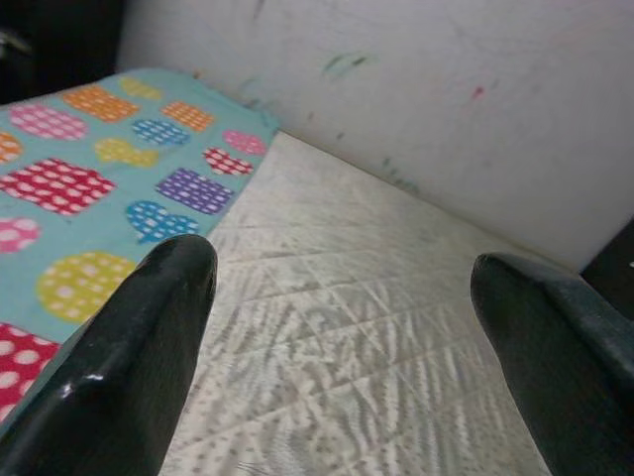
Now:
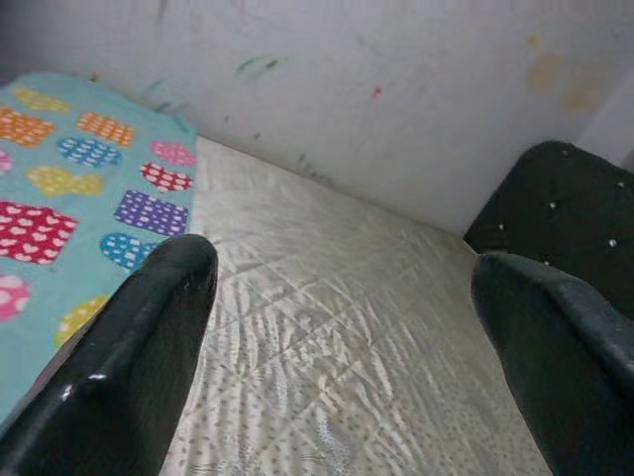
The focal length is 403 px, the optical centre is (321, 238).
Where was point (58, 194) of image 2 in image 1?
[111, 162]
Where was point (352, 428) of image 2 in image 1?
[320, 450]
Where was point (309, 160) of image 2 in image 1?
[395, 165]
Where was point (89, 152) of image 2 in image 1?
[160, 132]
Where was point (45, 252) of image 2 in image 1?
[71, 206]
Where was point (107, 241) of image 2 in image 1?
[136, 206]
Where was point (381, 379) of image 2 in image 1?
[388, 405]
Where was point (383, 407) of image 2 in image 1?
[377, 438]
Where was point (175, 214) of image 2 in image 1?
[220, 195]
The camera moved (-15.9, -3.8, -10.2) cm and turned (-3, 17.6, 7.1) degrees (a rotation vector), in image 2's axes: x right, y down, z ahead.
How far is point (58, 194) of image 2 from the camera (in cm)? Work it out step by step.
Match in image 1: (111, 162)
Lens distortion: small
Without the rotation = (111, 162) rotated by (3, -17.6, -7.1) degrees = (-100, 160)
Shift in x = -100 − 58 = -158 px
Pixels from centre = -100 − 321 = -421 px
Depth = (focal length × move right − pixels from centre × move ahead) / shift = (403 × (-15.9) − (-421) × (-10.2)) / (-158) = (-6407.7 − 4294.2) / (-158) = -10701.9 / (-158) = 67.7 cm
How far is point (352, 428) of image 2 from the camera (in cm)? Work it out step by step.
Match in image 1: (320, 450)
Lens distortion: small
Without the rotation = (320, 450) rotated by (3, -17.6, -7.1) degrees = (220, 437)
Shift in x = 220 − 352 = -132 px
Pixels from centre = 220 − 321 = -101 px
Depth = (focal length × move right − pixels from centre × move ahead) / shift = (403 × (-15.9) − (-101) × (-10.2)) / (-132) = (-6407.7 − 1030.2) / (-132) = -7437.9 / (-132) = 56.3 cm
